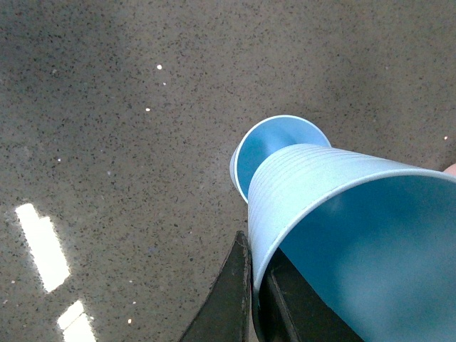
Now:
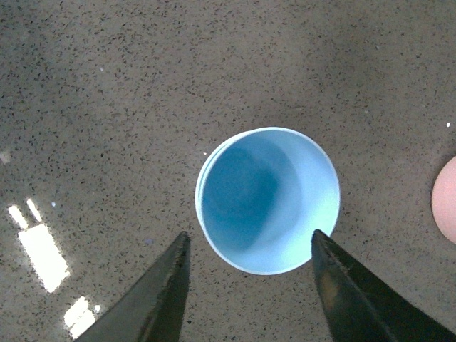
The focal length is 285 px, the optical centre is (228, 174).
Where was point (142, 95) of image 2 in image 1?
[190, 90]
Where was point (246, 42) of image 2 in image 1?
[277, 55]
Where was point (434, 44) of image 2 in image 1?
[435, 69]
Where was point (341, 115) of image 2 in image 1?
[353, 122]
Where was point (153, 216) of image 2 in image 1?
[189, 192]
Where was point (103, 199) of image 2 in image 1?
[149, 172]
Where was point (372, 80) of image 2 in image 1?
[380, 94]
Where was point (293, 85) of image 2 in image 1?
[313, 93]
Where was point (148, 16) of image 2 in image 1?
[200, 28]
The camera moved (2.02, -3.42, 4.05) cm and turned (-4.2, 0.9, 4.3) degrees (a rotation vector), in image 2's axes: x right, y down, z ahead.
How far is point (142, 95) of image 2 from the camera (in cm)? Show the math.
Match in image 1: (190, 90)
Lens distortion: small
Without the rotation = (190, 90) rotated by (4.2, -0.9, -4.3) degrees = (177, 70)
Shift in x = 177 − 142 = 35 px
Pixels from centre = 177 − 228 = -51 px
Depth = (focal length × move right − pixels from centre × move ahead) ÷ shift = (285 × 2.02 − (-51) × 4.05) ÷ 35 = (575.7 − (-206.55)) ÷ 35 = 782.25 ÷ 35 = 22.4 cm
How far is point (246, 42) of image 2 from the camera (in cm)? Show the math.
Match in image 1: (277, 55)
Lens distortion: small
Without the rotation = (277, 55) rotated by (4.2, -0.9, -4.3) degrees = (264, 27)
Shift in x = 264 − 246 = 18 px
Pixels from centre = 264 − 228 = 36 px
Depth = (focal length × move right − pixels from centre × move ahead) ÷ shift = (285 × 2.02 − 36 × 4.05) ÷ 18 = (575.7 − 145.8) ÷ 18 = 429.9 ÷ 18 = 23.9 cm
